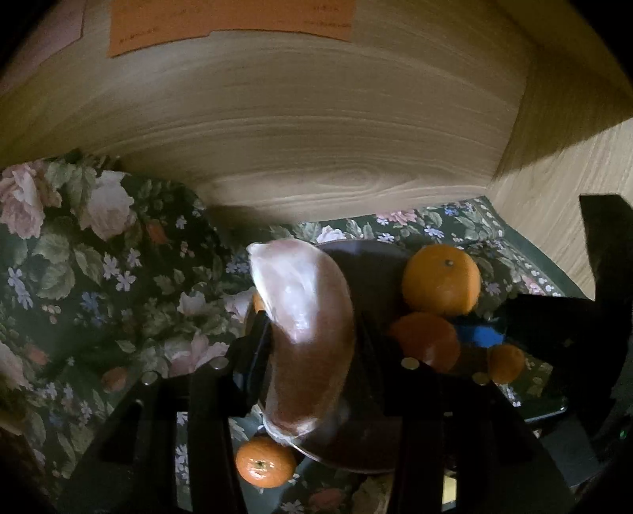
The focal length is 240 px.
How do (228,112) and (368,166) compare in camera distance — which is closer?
(228,112)

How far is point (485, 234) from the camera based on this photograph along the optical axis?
0.293m

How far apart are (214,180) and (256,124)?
66 millimetres

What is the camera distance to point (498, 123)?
0.254 m

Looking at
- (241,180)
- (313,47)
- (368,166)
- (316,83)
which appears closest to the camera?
(313,47)

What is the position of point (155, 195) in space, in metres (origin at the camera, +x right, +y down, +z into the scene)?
(-0.112, -0.041, 0.138)

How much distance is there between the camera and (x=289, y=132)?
20.1 cm

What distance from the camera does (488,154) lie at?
294 millimetres

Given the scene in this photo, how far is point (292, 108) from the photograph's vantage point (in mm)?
185

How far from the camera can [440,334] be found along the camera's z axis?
0.124m

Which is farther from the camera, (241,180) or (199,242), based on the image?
(241,180)

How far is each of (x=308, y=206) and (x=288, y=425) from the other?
216 millimetres

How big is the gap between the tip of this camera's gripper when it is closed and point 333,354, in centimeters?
3.3

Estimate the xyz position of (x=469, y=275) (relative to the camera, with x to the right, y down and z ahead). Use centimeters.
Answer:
(11.4, 1.5, 15.7)

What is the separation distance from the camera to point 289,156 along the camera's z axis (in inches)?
8.61

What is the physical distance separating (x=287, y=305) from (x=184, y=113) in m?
0.175

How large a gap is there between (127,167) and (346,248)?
222mm

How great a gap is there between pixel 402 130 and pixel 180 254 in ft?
0.829

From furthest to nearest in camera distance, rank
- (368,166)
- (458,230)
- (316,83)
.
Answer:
1. (458,230)
2. (368,166)
3. (316,83)

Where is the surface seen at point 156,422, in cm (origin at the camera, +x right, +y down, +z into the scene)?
(-4.5, 4.8, 4.5)

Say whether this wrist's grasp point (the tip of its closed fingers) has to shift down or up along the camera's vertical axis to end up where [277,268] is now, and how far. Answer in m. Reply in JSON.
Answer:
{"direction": "up", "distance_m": 0.028}

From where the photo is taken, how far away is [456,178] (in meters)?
0.315

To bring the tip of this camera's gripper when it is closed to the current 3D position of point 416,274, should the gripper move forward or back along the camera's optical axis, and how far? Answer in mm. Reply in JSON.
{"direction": "forward", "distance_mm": 40}

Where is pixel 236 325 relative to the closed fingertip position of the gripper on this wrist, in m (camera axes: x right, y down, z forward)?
(-0.060, 0.018, 0.039)

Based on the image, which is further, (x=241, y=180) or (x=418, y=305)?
(x=241, y=180)

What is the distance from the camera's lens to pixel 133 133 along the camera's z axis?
0.143 metres

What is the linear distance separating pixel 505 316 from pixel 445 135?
0.240 metres
